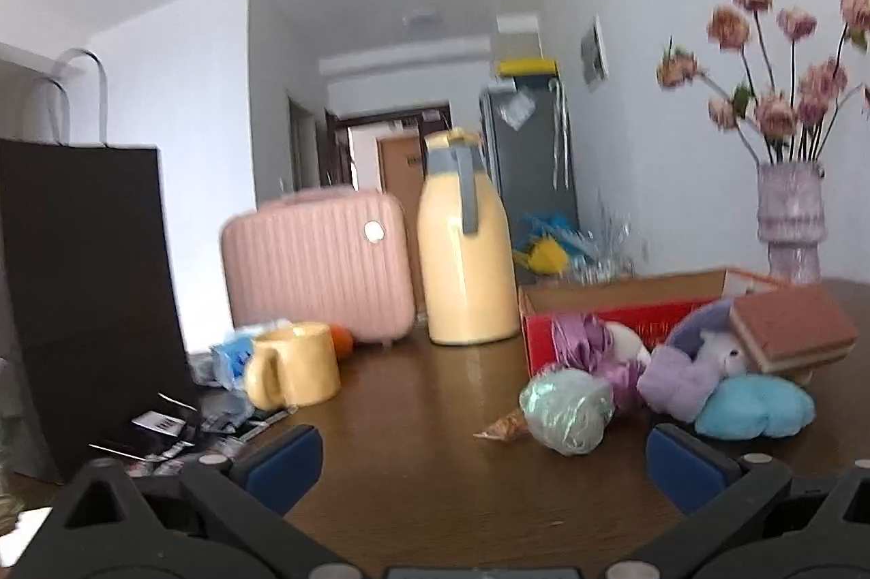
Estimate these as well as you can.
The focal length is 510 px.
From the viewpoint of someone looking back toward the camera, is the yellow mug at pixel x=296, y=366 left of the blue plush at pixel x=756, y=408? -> no
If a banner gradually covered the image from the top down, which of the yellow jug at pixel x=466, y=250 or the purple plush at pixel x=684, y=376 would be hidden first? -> the yellow jug
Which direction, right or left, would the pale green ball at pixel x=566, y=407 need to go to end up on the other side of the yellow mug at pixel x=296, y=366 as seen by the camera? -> left
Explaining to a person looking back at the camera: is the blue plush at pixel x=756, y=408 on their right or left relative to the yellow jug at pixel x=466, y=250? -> left
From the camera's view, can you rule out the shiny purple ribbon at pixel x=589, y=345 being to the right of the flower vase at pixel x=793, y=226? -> yes
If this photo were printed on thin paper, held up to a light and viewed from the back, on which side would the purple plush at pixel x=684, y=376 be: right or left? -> left
